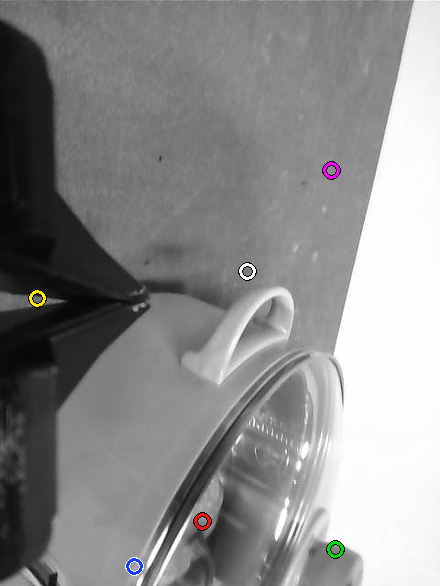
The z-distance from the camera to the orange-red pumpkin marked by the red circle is 26.2 centimetres.
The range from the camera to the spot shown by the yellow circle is 24.2 centimetres.
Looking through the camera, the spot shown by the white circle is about 44.0 centimetres away.
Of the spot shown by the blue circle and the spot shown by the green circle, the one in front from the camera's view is the spot shown by the blue circle.
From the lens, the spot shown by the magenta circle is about 55.0 centimetres away.
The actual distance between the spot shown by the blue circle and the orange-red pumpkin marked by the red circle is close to 11.5 centimetres.
